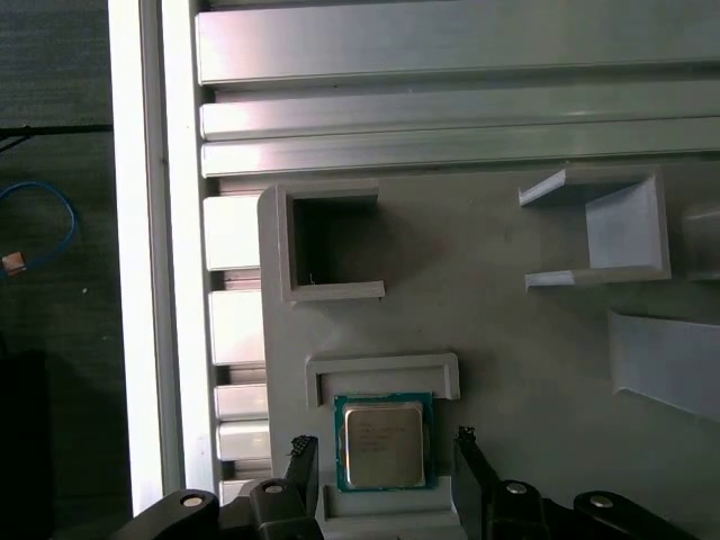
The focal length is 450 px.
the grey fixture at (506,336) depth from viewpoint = 18.1 centimeters
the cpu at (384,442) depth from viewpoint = 16.6 centimeters
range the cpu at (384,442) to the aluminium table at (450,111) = 13.8 centimeters
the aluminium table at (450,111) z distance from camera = 19.0 centimeters
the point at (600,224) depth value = 17.3 centimeters
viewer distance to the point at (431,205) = 18.2 centimeters
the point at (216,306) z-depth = 18.7 centimeters
